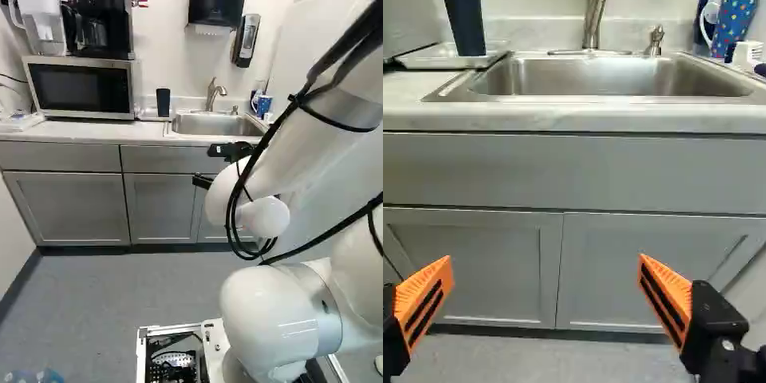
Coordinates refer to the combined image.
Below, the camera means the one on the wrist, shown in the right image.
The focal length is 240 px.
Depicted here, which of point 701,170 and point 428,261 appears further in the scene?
point 428,261

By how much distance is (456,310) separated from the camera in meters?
0.744

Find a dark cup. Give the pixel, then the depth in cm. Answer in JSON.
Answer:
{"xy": [465, 17], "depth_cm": 55.5}

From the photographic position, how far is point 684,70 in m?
0.735

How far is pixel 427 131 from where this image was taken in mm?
361

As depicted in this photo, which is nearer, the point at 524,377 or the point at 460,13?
the point at 460,13

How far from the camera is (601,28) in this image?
31.93 inches

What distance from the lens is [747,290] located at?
2.034 ft

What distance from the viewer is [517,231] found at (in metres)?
0.516

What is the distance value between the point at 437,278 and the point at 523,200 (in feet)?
1.033

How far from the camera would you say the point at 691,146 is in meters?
0.410

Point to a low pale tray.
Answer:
(440, 57)

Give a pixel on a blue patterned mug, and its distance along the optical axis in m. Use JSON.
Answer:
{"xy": [734, 25], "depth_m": 0.699}

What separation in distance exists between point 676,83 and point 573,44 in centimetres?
35.1

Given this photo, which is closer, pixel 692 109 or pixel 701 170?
pixel 692 109

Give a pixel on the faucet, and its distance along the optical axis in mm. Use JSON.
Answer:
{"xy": [597, 6], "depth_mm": 771}

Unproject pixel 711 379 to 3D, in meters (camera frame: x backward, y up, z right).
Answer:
(-0.093, -0.074, 0.053)

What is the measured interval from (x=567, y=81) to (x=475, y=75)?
0.329 m

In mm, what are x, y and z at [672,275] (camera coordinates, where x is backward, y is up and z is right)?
(-155, -54, 61)

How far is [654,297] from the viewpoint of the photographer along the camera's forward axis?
0.516ft

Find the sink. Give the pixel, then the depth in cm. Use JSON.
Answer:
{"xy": [603, 78], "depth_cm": 76.8}

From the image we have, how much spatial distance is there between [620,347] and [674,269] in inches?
18.14
